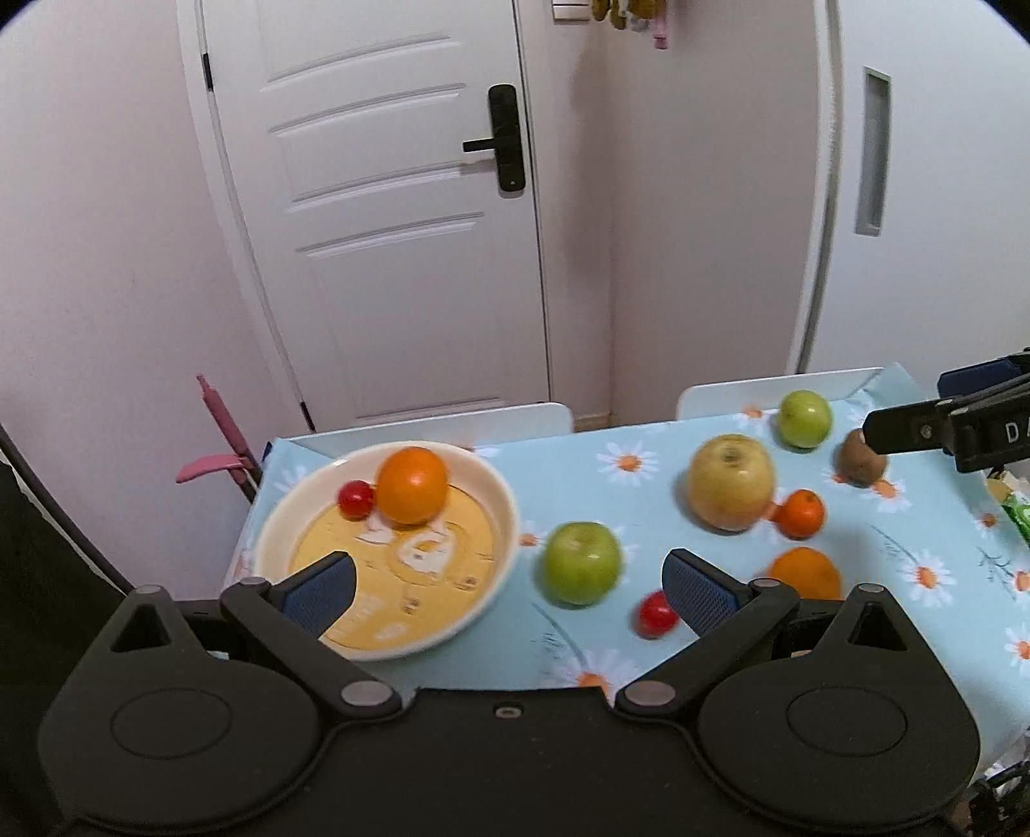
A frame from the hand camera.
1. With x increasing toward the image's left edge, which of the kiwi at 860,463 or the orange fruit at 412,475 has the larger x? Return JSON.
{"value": "the orange fruit"}
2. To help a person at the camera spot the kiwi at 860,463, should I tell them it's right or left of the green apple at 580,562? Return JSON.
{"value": "right"}
